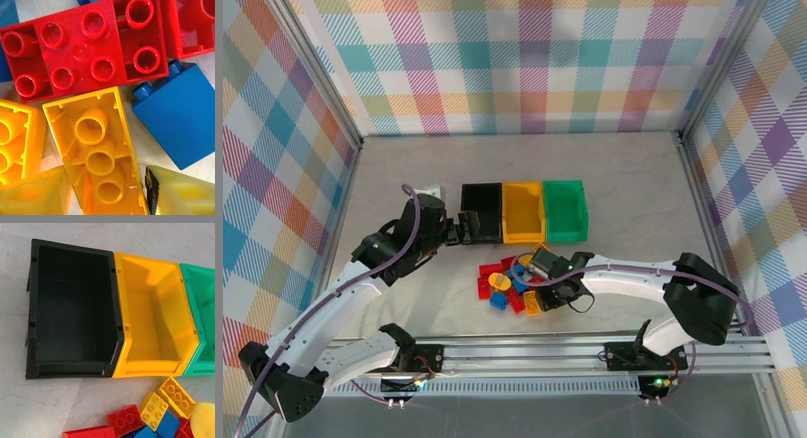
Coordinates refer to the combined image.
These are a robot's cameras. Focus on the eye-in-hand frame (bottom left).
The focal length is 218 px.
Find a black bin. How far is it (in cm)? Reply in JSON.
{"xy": [67, 315], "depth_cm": 35.2}
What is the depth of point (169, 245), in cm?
48.8
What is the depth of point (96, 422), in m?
0.31
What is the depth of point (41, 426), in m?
0.29
